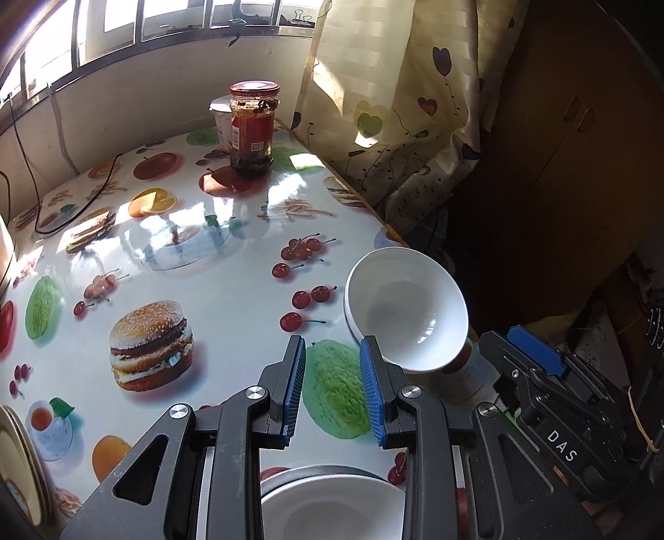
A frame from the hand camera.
Report the depth value at pixel 380,68.
A: 46.0 cm
B: 65.6 cm
C: 32.3 cm
C
Where along the depth axis is pixel 274,243, counting from the camera?
A: 8.5 cm
B: 15.3 cm
C: 49.7 cm
D: 27.6 cm
D
Would you say pixel 526,187 is behind pixel 134,276, depth-wise, from the camera's view?
A: Yes
B: No
A
